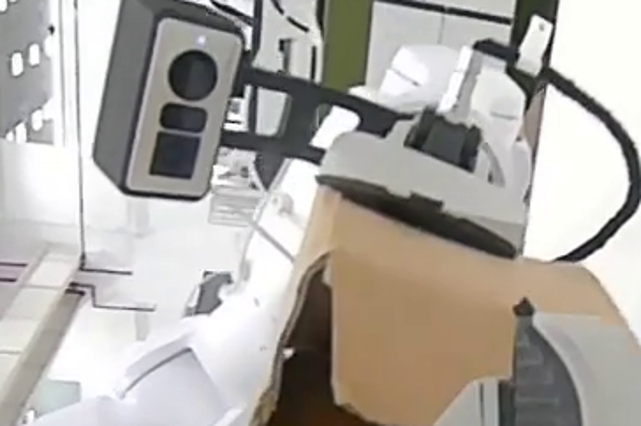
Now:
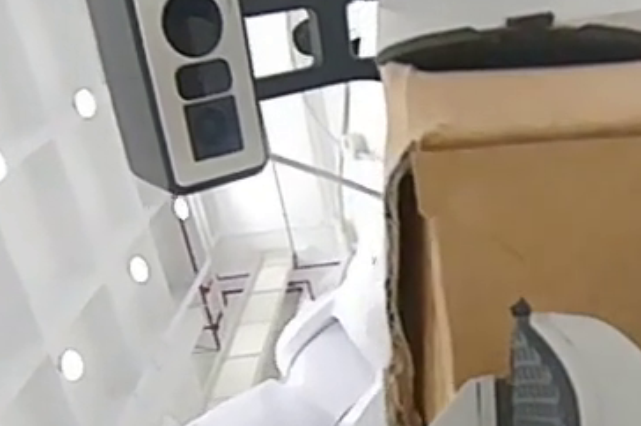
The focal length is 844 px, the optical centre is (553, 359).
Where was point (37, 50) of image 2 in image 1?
out of view
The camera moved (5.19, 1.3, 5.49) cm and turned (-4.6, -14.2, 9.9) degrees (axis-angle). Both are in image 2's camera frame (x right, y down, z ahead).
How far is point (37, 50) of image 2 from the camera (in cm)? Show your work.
In image 1: out of view, so can't triangulate
Depth ~ 546.8 cm
